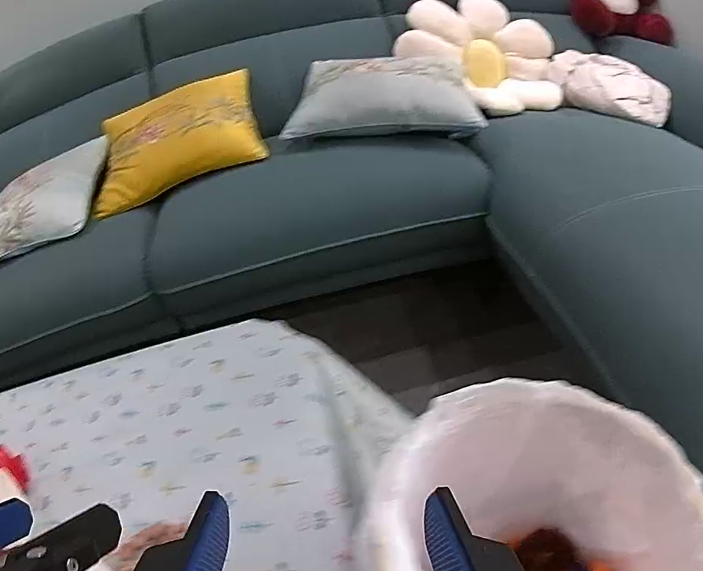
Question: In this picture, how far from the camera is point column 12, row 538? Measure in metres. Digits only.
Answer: 0.143

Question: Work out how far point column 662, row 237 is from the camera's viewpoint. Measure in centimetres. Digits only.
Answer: 60.9

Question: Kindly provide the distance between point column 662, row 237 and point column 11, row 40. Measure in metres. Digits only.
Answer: 1.835

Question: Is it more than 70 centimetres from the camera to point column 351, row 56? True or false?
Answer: True.

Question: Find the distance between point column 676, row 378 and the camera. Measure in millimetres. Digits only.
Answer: 455

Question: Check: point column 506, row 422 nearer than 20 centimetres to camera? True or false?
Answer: False.

